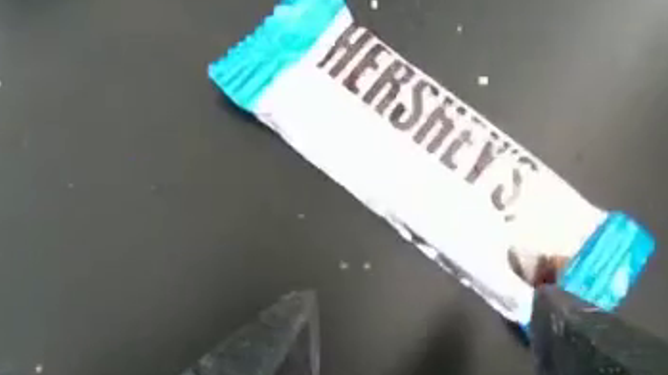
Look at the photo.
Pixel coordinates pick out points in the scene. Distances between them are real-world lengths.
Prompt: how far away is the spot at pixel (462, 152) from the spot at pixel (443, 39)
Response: 2.7 cm

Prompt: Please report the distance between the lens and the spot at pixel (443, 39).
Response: 14.2 cm

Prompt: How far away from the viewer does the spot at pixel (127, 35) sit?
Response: 13.8 cm

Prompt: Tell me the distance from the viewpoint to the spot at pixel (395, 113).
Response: 13.6 cm

